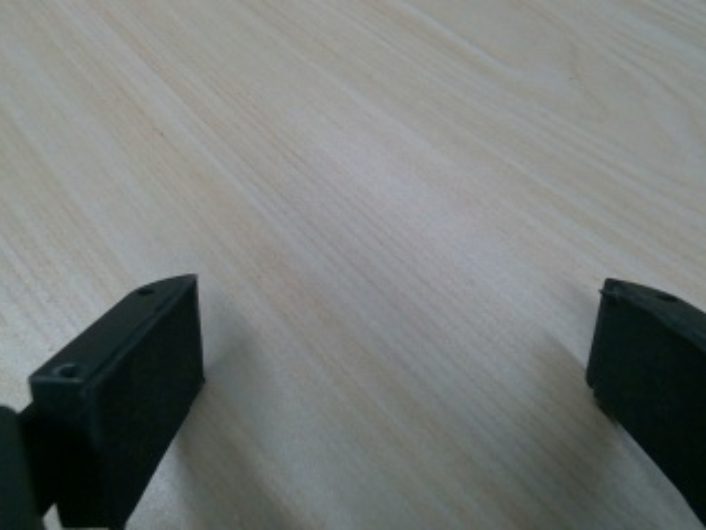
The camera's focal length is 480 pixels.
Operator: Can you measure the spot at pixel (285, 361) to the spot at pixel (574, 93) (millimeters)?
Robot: 114 mm
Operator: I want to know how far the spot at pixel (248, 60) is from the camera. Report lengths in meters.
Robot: 0.148 m
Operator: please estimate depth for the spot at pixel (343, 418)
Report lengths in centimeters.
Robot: 9.7 cm
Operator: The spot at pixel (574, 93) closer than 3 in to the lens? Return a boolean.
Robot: false
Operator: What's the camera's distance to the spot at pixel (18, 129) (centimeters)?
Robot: 13.4 cm
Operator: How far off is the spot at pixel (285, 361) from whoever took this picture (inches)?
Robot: 4.0 in
